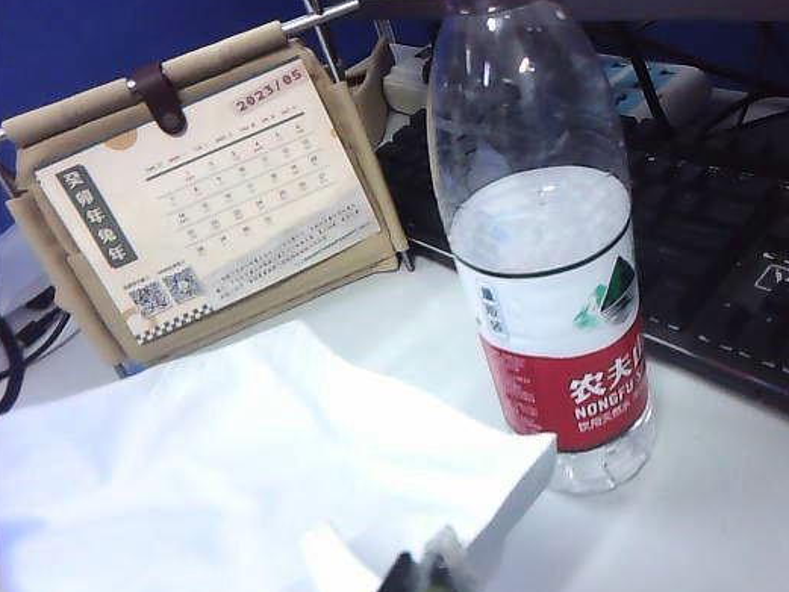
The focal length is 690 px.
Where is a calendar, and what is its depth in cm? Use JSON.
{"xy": [205, 208], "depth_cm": 40.7}
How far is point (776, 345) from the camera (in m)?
0.28
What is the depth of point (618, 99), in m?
0.48
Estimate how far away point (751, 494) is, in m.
0.28
